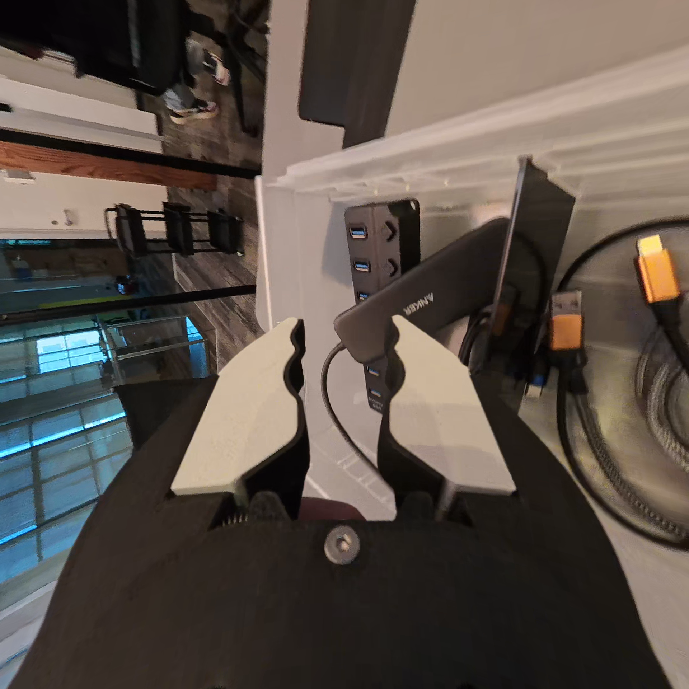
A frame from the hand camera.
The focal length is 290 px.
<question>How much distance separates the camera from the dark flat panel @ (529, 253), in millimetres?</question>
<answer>It's roughly 123 millimetres from the lens.</answer>
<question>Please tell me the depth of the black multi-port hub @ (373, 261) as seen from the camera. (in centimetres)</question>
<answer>19.1 centimetres or so.</answer>
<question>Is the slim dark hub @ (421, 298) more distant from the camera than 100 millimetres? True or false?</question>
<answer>true</answer>
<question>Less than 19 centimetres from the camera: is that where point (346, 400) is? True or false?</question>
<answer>false</answer>
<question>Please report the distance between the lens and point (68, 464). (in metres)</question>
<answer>Close to 4.435 metres.</answer>
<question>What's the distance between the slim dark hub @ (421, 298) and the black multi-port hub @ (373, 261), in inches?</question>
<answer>It's about 1.7 inches.</answer>
